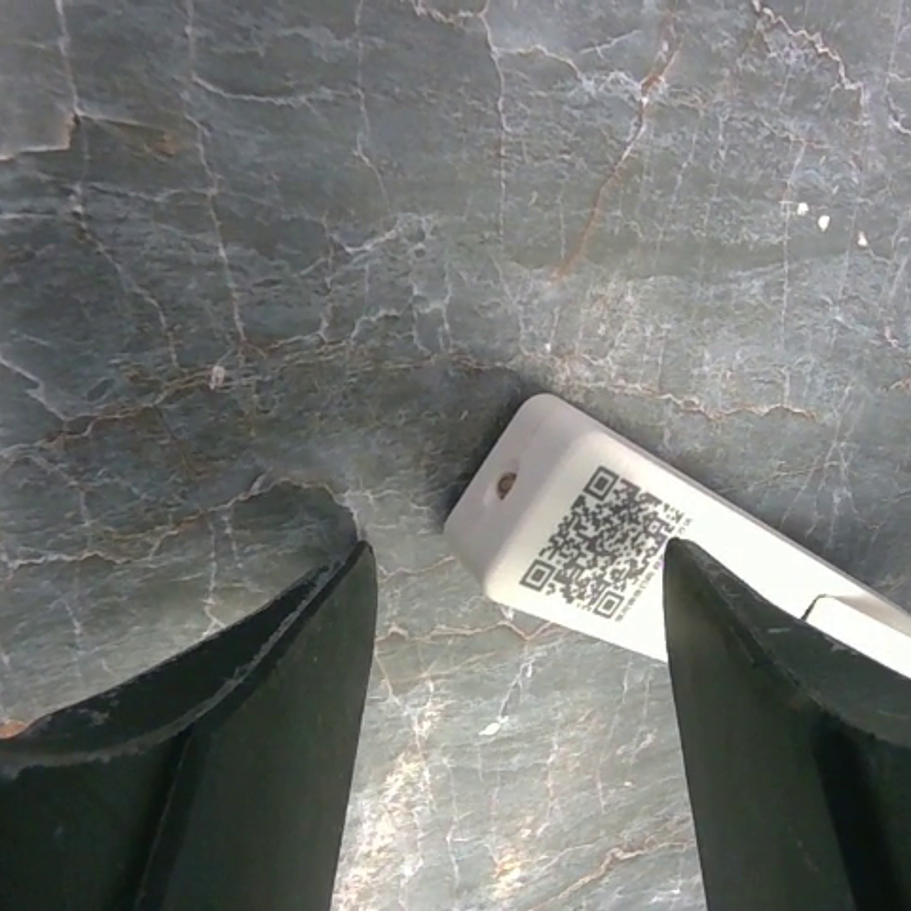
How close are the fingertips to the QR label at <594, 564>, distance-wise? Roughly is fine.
16 mm
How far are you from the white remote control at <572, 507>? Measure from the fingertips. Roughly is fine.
14 mm
